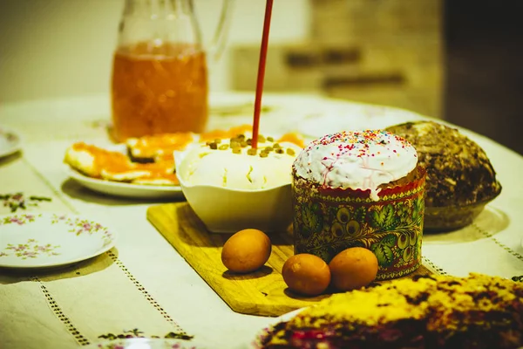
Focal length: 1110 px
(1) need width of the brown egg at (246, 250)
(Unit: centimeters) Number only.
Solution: 4.2
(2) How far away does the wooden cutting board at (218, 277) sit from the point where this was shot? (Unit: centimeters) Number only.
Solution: 114.6
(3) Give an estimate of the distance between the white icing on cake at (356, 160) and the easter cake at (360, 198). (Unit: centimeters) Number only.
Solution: 4.0
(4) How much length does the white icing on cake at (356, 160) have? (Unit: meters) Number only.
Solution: 0.125
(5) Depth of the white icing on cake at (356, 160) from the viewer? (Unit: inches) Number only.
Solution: 43.7
